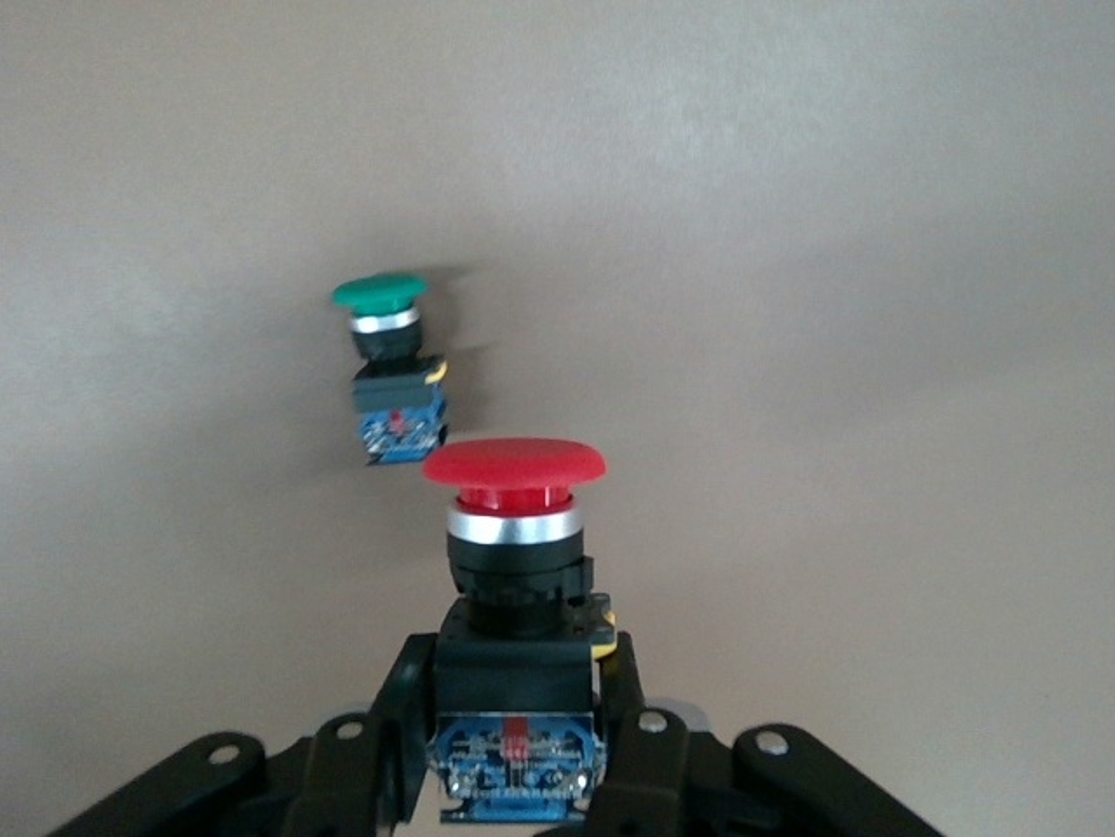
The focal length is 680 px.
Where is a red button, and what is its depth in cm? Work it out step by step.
Position in the image: (520, 478)
Edge pixels: (427, 476), (598, 476)
Apparent span = 598 - 427 = 171 px
Actual span ≈ 3.7 cm
Depth = focal length * actual span / apparent span = 680 * 3.7 / 171 = 14.7 cm
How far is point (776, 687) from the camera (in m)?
0.38
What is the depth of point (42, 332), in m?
0.30
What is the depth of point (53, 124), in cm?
27.8
